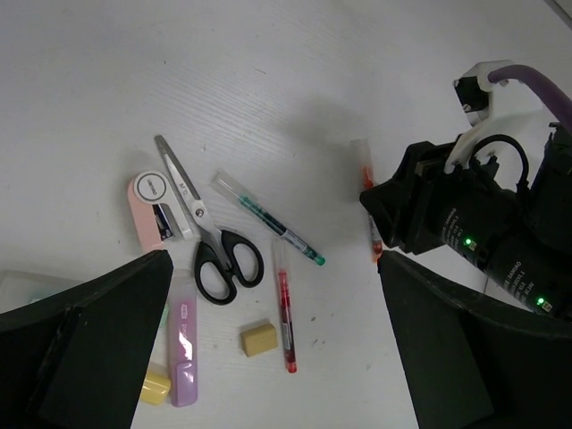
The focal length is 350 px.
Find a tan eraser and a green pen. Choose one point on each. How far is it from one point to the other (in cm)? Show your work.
Tan eraser: pixel (259, 340), depth ≈ 33.7 cm
Green pen: pixel (225, 185), depth ≈ 31.3 cm
Gap in the image plane ≈ 14.9 cm
Depth gap = 33.7 − 31.3 = 2.4 cm
Distance = √(gap in the image plane² + depth gap²) = √(14.9² + 2.4²) = 15.1 cm
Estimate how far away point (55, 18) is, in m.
0.24
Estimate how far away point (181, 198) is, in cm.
29.8
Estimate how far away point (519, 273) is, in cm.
22.0
